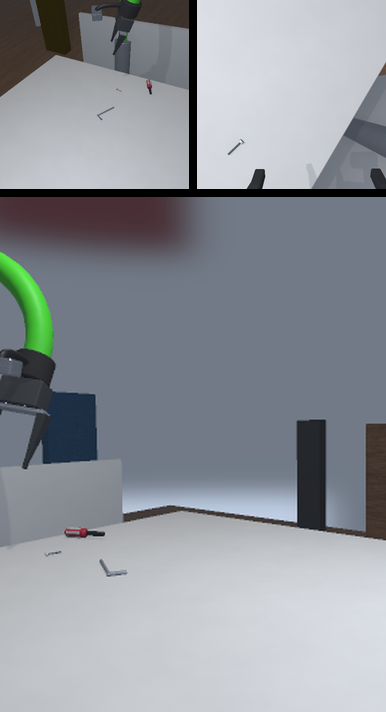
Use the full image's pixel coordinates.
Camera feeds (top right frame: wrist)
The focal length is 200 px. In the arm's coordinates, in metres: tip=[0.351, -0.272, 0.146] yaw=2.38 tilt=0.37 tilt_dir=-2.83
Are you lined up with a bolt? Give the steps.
Bolt: pixel (236, 146)
Where the gripper would land: (291, 132)
Error right in the picture ~ -0.074 m
Error up in the picture ~ -0.015 m
Picture right, in the arm's axes = (cos(yaw), sin(yaw)) = (cos(2.38), sin(2.38)) = (-0.724, 0.690)
Picture up, in the arm's axes = (-sin(yaw), cos(yaw)) = (-0.690, -0.724)
Move = error right * picture right + error up * picture up = -0.074 * (-0.724, 0.690) + (-0.015) * (-0.690, -0.724) = (0.064, -0.040) m
New position = tip + move = (0.351, -0.272) + (0.064, -0.040) = (0.415, -0.312) m
Length of the move = sqrt(0.064**2 + (-0.040)**2) = 0.075 m
Lined up (within 0.02 m)? 0.075 >= 0.02, so no
